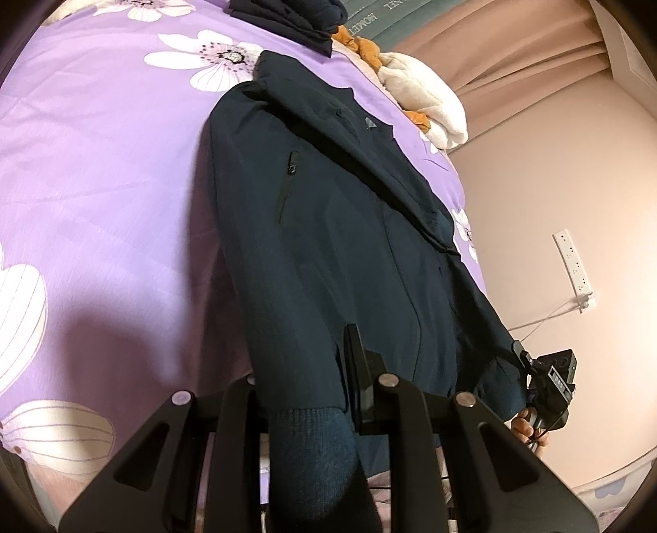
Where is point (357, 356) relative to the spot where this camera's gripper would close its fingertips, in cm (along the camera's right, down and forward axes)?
(1.2, -0.1, -3.7)

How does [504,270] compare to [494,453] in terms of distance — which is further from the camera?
[504,270]

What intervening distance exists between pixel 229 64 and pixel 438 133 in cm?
75.3

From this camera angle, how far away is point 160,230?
0.119 metres

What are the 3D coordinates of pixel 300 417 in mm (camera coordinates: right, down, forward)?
(-8, 42, 62)

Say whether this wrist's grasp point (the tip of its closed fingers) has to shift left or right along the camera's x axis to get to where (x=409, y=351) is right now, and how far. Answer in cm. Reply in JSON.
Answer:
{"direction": "right", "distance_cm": 7.7}

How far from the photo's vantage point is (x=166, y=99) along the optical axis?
146 millimetres

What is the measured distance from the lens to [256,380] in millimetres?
74

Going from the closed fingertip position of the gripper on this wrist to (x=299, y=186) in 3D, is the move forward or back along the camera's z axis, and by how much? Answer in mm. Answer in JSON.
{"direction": "forward", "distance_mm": 86}

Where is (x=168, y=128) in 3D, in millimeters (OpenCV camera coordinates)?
(-121, -108, 142)

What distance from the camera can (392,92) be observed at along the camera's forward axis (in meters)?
0.669

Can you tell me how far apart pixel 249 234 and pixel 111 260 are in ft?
0.255

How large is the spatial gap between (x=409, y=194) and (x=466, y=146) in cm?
132.0

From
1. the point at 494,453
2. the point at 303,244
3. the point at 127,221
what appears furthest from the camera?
the point at 303,244

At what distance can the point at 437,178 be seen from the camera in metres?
0.742

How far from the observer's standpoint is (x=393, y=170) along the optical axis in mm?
402

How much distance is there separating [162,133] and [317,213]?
148mm

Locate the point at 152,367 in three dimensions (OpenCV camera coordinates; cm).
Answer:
(-8.3, 4.7, 9.2)

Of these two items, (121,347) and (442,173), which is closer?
(121,347)

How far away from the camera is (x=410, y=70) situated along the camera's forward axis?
0.595 m

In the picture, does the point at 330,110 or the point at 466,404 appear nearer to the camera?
the point at 466,404

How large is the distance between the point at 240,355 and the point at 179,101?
0.213 meters

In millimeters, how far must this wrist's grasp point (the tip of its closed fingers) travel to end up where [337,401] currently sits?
62

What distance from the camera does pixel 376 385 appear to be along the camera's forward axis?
77 millimetres

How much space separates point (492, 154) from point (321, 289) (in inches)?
60.21

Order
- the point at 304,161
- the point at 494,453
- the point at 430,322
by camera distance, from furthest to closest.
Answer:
the point at 430,322 > the point at 304,161 > the point at 494,453

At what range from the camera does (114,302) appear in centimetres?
8.9
